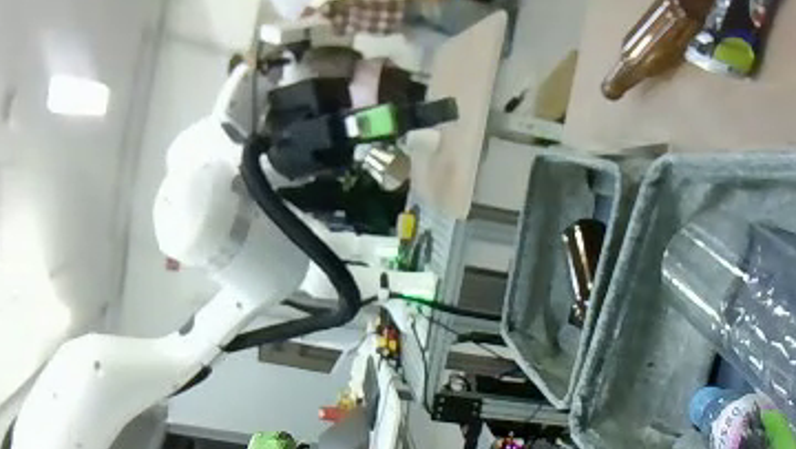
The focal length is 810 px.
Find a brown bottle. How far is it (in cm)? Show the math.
Pixel: (660, 36)
Opposite edges: (636, 22), (682, 57)
Apparent size = √((682 - 636)² + (57 - 22)²) = 58 px
Physical size ≈ 5.5 cm
Depth = focal length × physical size / apparent size = 810 × 5.5 / 58 = 76.8 cm
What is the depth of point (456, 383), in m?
2.320
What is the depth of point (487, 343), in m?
2.338
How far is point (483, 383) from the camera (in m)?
2.343
